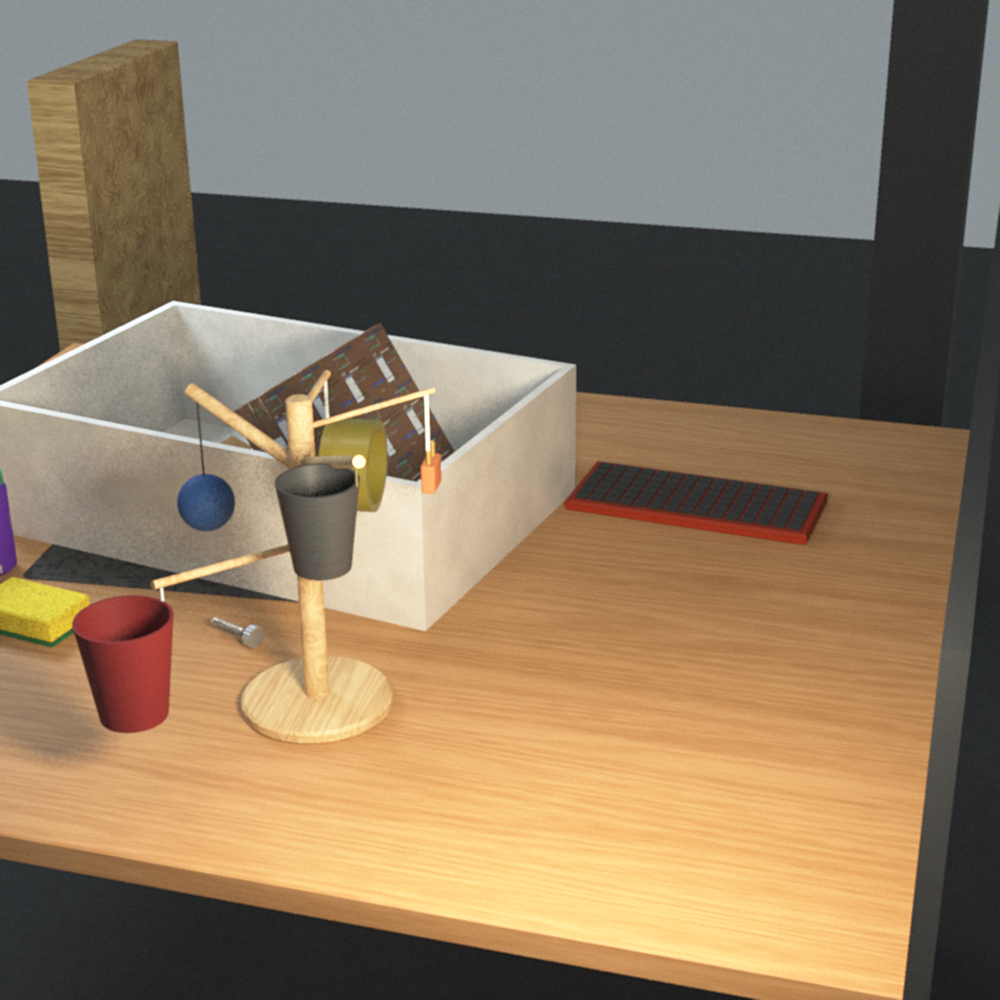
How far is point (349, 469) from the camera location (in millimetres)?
1528

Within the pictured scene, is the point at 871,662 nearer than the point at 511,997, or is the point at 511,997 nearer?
the point at 871,662

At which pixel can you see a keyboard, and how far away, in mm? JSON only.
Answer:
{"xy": [699, 502], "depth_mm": 2135}

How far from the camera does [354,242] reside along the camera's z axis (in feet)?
20.62

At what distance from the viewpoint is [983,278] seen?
582.3 centimetres

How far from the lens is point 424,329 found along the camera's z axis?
213.21 inches

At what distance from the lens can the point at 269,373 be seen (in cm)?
233.3

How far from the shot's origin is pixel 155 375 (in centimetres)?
234.7

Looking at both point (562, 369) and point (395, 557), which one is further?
point (562, 369)

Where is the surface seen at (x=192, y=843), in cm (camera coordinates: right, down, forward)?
(-27.1, 30.3, 153.4)

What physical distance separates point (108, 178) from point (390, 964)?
70.36 inches

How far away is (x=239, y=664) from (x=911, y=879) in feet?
2.38

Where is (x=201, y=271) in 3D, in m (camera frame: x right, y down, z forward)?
(-1.028, -0.787, 5.987)

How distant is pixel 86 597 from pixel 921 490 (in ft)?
3.39

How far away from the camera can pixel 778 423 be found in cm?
239.9

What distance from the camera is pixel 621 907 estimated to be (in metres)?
1.45

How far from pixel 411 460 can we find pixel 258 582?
284 millimetres

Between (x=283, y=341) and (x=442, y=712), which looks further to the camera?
(x=283, y=341)
